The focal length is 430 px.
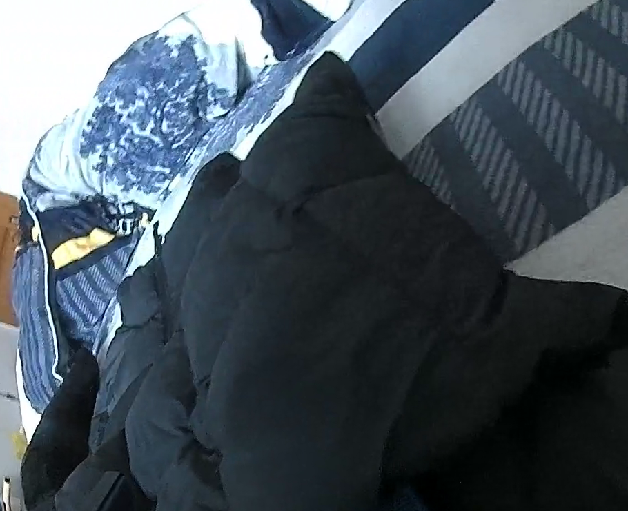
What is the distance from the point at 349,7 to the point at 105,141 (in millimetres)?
452

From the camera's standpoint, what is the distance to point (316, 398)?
0.368ft

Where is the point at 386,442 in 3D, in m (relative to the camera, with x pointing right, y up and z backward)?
(0.020, -0.048, -0.102)

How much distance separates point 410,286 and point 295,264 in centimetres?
3.8

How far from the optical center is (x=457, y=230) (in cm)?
13.4

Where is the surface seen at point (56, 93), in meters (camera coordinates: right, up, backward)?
(-1.047, 0.776, -1.505)

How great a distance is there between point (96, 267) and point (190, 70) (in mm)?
465

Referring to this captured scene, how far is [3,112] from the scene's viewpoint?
4.798 ft

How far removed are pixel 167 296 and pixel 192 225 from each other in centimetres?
6.8

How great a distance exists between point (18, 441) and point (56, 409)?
138.2cm

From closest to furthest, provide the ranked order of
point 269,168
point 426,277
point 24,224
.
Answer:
point 426,277, point 269,168, point 24,224

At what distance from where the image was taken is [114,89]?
1.930 feet

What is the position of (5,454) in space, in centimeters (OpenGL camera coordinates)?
(-166.6, -98.1, -164.8)

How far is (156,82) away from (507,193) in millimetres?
555

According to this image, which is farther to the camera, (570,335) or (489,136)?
(489,136)

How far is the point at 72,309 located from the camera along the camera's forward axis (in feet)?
2.639

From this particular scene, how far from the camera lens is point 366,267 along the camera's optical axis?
0.421 ft

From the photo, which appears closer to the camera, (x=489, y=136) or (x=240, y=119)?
(x=489, y=136)

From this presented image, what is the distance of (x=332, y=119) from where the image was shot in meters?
0.188

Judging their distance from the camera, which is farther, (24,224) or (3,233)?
(3,233)

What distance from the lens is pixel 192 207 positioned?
1.121 ft

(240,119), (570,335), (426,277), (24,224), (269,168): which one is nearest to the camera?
(570,335)

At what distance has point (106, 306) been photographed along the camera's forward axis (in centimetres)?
82.8
